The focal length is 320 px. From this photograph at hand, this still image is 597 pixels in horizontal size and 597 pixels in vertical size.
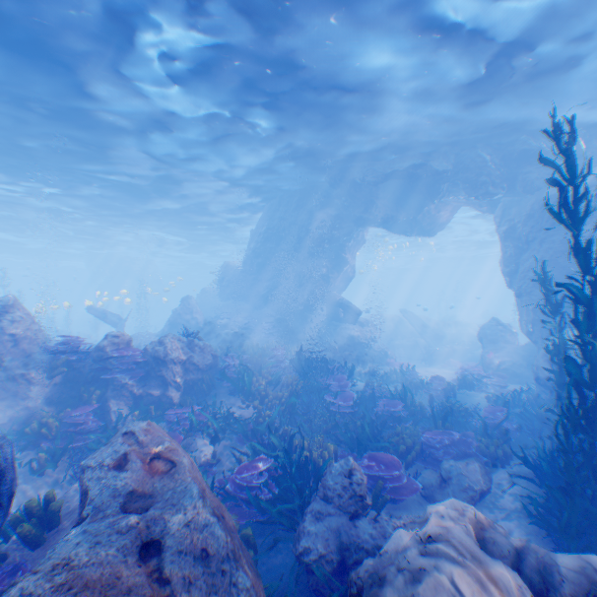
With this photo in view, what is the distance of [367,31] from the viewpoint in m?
9.45

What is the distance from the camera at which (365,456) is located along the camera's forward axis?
805 cm

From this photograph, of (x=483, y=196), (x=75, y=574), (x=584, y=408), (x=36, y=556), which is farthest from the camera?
(x=483, y=196)

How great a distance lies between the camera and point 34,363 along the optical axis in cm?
933

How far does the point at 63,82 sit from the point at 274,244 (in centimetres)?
1528

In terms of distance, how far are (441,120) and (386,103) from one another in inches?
121

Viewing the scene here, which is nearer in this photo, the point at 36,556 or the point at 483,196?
the point at 36,556

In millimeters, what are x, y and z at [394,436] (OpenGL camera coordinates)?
(2975, -4277, -9848)

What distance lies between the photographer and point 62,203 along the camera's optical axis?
25.5m

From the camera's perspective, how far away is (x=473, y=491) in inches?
284

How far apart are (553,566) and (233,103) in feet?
50.8

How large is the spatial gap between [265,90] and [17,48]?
8.11 metres

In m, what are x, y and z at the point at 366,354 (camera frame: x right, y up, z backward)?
(5.11, -4.13, -23.62)

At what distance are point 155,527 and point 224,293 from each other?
25.3m

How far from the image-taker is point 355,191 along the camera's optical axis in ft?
63.9

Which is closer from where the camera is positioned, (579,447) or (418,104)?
(579,447)

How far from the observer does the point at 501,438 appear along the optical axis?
32.8 feet

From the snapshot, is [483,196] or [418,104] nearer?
[418,104]

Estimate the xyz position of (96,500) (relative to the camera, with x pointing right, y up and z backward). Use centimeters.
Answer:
(-269, -268, -426)

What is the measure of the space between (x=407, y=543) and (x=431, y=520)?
434mm

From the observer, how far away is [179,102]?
12865mm

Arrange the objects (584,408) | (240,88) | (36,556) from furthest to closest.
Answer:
(240,88), (584,408), (36,556)

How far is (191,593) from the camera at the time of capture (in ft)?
11.0
